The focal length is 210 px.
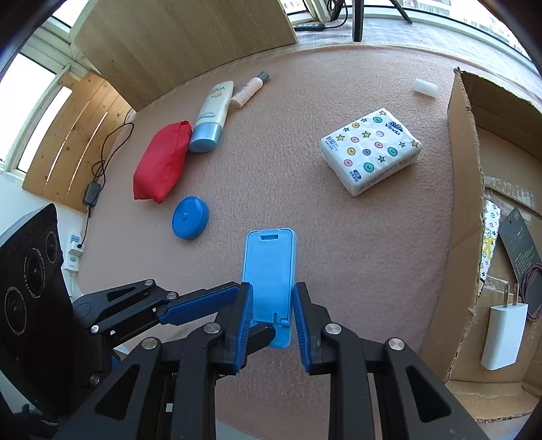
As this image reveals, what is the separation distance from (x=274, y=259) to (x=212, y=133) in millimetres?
189

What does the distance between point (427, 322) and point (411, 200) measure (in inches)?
3.90

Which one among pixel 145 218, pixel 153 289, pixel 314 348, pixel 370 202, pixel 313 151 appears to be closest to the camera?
pixel 314 348

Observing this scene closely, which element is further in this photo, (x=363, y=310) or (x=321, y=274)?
(x=321, y=274)

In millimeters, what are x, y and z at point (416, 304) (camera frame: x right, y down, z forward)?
(109, 53, 125)

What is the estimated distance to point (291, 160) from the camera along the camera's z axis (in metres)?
0.199

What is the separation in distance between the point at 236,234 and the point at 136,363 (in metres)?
0.159

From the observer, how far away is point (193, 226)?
0.706 ft

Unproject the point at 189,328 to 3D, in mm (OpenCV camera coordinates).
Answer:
(-92, 103, 200)

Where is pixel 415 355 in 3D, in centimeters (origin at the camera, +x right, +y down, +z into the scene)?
(5.3, 4.5, 5.5)

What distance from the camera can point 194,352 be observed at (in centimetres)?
6.4

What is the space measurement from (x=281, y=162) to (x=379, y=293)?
0.152 meters

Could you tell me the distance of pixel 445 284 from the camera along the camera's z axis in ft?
0.367

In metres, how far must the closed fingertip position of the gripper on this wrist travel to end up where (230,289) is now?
0.030

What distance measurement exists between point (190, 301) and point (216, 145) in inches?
7.77

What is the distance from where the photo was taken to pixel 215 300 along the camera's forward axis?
5.14 inches

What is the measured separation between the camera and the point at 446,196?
129 millimetres

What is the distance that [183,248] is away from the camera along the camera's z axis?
0.759ft

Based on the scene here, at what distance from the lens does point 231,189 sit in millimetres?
222

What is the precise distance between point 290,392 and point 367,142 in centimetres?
21.8

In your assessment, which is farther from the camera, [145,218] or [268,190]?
[145,218]

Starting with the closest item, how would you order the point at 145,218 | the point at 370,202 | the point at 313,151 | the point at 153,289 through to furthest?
the point at 153,289, the point at 370,202, the point at 313,151, the point at 145,218

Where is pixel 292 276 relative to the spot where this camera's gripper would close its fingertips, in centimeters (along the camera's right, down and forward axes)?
(1.2, -1.1, 0.0)

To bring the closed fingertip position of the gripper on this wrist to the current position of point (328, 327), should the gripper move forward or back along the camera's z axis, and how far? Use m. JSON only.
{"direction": "back", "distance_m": 0.051}

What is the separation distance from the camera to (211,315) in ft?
0.626

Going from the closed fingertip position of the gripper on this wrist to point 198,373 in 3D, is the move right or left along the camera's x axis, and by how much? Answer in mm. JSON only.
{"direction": "left", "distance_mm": 25}

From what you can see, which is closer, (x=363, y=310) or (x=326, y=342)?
(x=326, y=342)
